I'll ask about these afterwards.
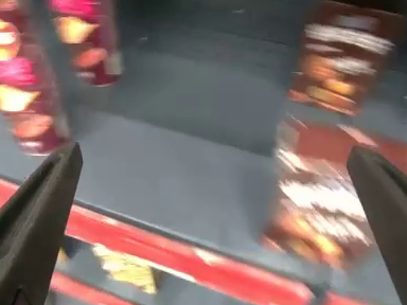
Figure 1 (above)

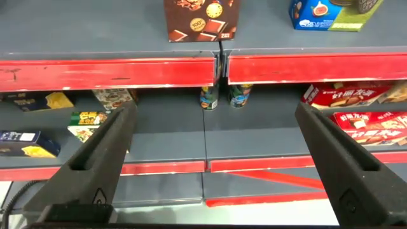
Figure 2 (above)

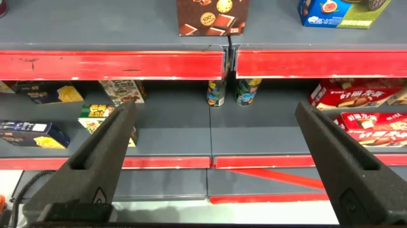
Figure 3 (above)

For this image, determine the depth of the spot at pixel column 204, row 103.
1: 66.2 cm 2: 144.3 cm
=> 1: 66.2 cm
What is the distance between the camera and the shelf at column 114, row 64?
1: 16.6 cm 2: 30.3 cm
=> 2: 30.3 cm
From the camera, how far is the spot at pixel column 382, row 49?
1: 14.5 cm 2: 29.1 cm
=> 2: 29.1 cm
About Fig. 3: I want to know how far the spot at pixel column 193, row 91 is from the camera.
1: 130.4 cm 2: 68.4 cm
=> 2: 68.4 cm
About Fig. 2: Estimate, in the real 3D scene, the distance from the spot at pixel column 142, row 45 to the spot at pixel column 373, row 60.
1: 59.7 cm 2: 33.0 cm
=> 2: 33.0 cm
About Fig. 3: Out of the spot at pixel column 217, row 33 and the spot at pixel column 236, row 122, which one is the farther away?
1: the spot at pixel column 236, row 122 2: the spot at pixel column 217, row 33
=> 1: the spot at pixel column 236, row 122
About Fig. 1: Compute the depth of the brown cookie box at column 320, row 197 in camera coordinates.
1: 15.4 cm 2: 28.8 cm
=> 2: 28.8 cm
